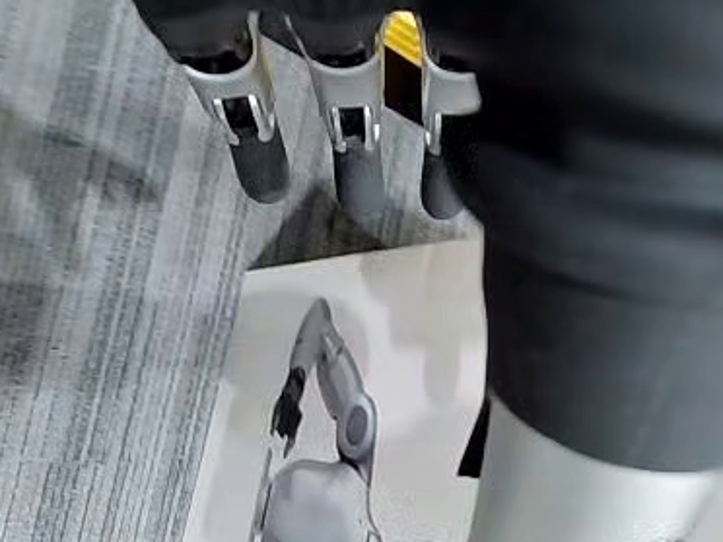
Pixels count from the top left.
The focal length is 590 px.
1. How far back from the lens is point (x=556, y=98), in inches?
About 2.2 inches.
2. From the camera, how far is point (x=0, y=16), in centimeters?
About 55.8 centimeters.
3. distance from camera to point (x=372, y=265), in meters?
About 0.451 meters.
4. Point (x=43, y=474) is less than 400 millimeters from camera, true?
No.
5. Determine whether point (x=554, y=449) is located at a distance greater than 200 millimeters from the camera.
No.
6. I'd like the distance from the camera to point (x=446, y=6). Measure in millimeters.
About 64 millimeters.
